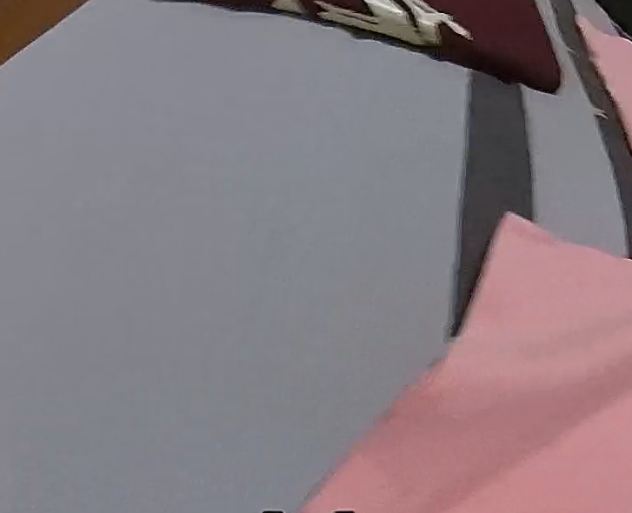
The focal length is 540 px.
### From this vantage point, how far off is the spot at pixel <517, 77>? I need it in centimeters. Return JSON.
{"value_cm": 36.4}

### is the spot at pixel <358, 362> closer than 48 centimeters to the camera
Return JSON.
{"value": true}

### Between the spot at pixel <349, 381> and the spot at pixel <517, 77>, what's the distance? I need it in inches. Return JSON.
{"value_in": 11.2}

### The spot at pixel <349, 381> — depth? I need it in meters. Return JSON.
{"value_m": 0.192}

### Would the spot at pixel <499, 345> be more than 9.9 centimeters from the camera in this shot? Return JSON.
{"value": true}

